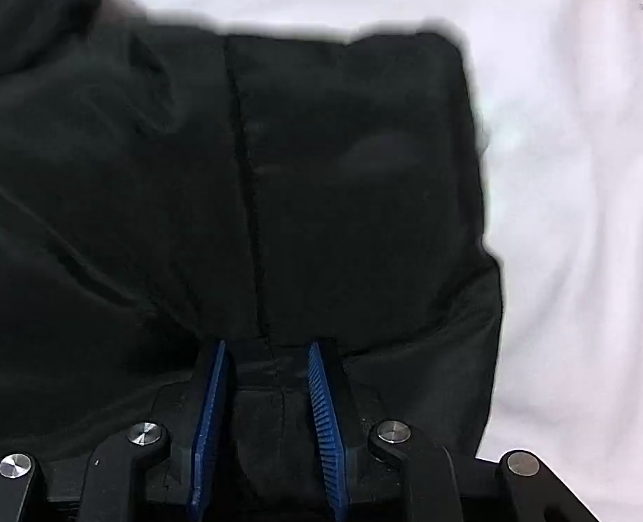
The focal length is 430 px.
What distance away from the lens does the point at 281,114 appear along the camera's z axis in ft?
0.440

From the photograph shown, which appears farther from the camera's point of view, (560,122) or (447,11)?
(447,11)

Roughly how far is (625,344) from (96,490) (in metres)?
0.160

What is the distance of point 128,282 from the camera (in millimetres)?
114

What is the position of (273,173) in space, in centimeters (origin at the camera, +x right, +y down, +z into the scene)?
(-1.4, -2.7, 12.9)

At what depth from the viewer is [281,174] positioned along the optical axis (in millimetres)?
129

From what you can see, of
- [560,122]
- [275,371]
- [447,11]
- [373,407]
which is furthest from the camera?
[447,11]

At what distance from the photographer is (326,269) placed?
0.124 m

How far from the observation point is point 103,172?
119 mm

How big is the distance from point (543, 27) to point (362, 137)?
19.0 centimetres

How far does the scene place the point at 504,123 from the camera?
174mm

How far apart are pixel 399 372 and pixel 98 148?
115mm

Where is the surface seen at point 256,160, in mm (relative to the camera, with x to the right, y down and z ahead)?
(-20, -31, 129)

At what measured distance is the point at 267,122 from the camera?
13.3 centimetres

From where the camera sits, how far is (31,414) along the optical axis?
0.314 ft

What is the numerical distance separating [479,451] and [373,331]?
4.9 centimetres

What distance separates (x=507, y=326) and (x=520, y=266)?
23mm

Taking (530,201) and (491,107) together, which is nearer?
(530,201)

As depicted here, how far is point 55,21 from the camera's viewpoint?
0.154 metres

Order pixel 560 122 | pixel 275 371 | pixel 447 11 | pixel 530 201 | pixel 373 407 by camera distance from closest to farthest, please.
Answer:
pixel 373 407, pixel 275 371, pixel 530 201, pixel 560 122, pixel 447 11

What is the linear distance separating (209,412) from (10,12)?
8.30 inches

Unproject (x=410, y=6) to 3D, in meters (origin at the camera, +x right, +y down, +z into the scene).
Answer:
(0.059, -0.153, 0.227)

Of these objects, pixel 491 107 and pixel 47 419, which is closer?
pixel 47 419
